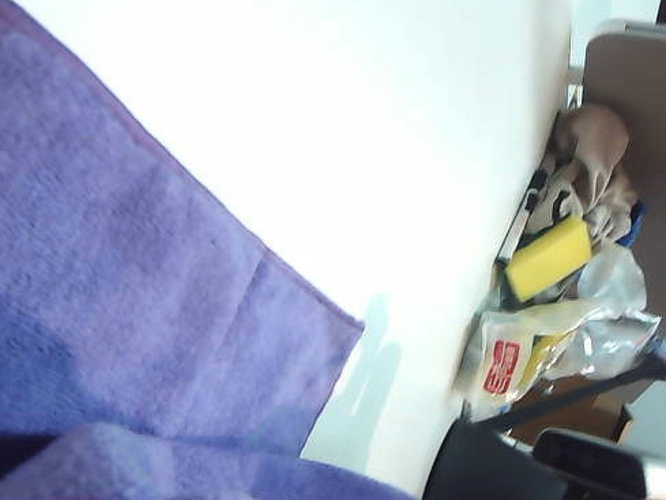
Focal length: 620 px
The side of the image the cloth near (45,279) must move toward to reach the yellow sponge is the right.
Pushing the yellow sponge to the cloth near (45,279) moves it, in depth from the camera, closer
